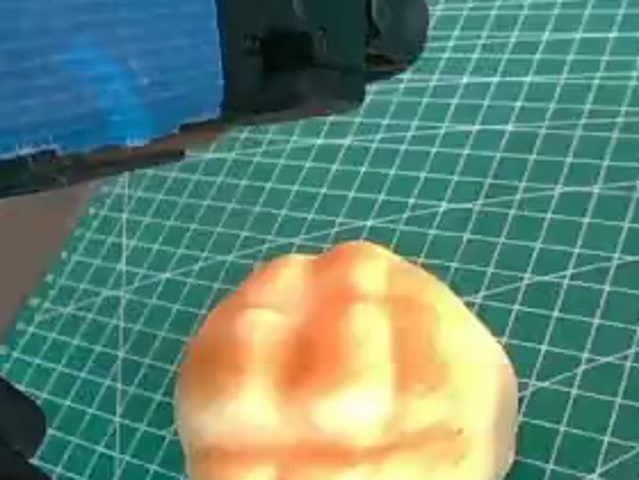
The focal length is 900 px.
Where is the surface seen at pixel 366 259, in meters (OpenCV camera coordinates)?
(0.010, 0.005, 0.204)

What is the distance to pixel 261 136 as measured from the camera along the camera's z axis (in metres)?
0.307

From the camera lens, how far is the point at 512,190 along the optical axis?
0.259m

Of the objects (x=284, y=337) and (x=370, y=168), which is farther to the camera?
(x=370, y=168)

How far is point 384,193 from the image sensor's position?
10.76 inches

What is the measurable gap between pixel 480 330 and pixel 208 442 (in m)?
0.064

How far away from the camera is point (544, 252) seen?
24.3 centimetres

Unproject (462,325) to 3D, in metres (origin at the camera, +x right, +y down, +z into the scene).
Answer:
(0.030, 0.019, 0.195)

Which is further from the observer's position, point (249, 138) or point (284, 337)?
point (249, 138)

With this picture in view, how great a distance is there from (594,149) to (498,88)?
0.132 ft

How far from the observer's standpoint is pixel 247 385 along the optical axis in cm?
18.8

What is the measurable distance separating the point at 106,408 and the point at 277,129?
0.365ft

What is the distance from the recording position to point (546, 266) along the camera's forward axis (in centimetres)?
24.0

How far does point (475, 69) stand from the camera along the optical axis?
29.3 cm

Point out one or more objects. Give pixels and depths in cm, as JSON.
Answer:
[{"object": "round golden bun", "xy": [343, 419], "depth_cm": 18.0}]

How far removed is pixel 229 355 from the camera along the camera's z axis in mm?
194

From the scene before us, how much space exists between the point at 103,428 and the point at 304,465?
9.5cm
